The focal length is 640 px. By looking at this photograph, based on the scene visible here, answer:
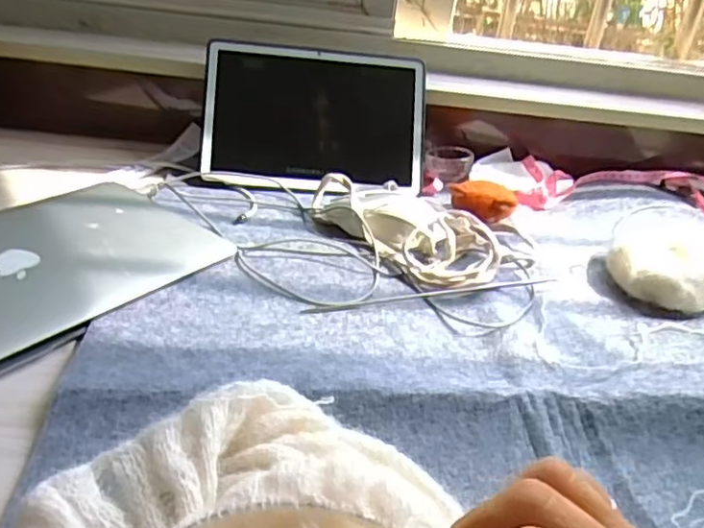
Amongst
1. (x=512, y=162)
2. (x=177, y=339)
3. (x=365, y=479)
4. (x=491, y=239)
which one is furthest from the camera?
(x=512, y=162)

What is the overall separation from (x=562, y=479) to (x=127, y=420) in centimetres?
27.1

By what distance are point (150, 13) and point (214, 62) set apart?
0.512 ft

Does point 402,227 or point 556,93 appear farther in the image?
point 556,93

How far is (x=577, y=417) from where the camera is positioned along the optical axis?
410 millimetres

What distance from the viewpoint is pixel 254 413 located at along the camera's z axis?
33.9 cm

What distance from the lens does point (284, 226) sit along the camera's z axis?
61.6 centimetres

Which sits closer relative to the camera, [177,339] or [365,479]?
[365,479]

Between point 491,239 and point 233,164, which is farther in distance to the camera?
point 233,164

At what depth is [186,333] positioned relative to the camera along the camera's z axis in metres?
0.46

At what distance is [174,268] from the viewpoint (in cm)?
51.9

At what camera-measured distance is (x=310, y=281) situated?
1.772 feet

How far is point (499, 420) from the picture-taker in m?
0.41

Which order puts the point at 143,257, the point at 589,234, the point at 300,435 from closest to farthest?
the point at 300,435, the point at 143,257, the point at 589,234

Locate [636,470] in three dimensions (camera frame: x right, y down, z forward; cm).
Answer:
(17.3, 12.6, 39.0)

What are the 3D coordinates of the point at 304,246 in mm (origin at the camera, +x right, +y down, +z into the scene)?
(-43, -16, 580)

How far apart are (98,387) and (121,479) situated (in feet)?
0.36

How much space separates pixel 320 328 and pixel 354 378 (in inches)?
3.15

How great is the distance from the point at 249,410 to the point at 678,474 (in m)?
0.27

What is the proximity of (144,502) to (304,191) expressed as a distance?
0.43m

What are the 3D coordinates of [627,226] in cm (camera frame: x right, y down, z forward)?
(27.1, -3.7, 63.0)

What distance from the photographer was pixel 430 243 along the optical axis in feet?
1.90

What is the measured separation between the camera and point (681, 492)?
0.38 meters
